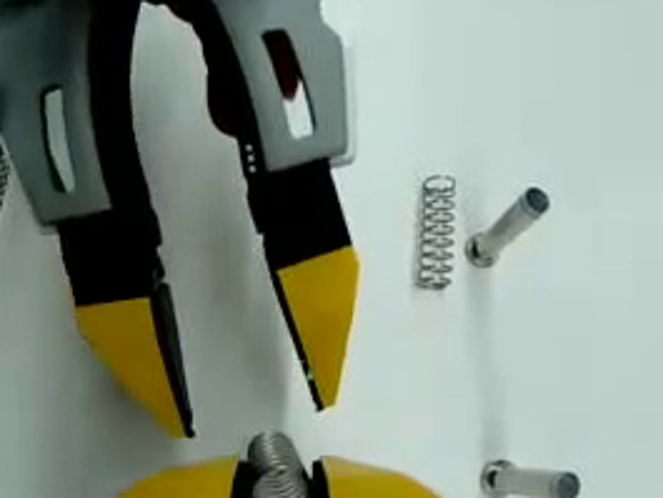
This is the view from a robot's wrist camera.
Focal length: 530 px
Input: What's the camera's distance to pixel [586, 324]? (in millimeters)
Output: 240 millimeters
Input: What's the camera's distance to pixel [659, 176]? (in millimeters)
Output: 278 millimeters
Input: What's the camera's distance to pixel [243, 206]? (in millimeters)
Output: 237 millimeters
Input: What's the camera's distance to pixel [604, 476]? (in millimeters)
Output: 216 millimeters
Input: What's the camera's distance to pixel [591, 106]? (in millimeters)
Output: 287 millimeters
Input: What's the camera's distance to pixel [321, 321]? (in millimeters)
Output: 135 millimeters
